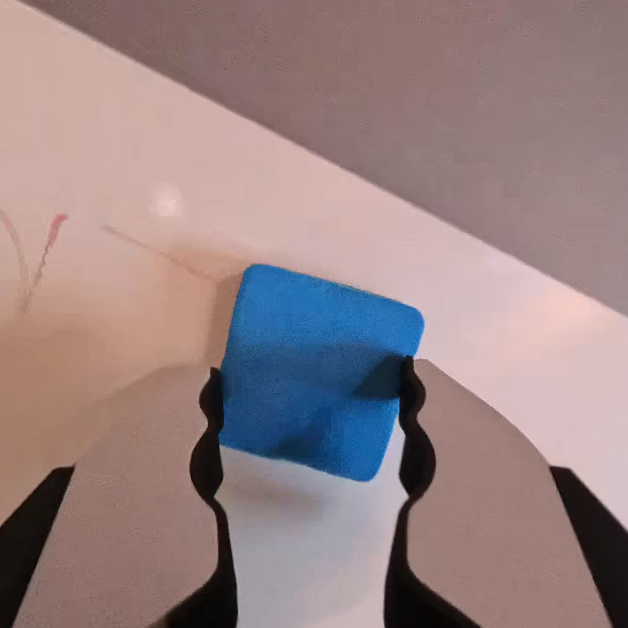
Is it the case that the blue eraser at 315,366 is closer to the camera than the white whiteboard at 561,386? (yes/no) -> Yes
Is it the case that pixel 565,239 is closer to the camera than pixel 347,358? (yes/no) -> No
Is it the case that pixel 484,436 is closer to the camera than pixel 386,16? (yes/no) -> Yes
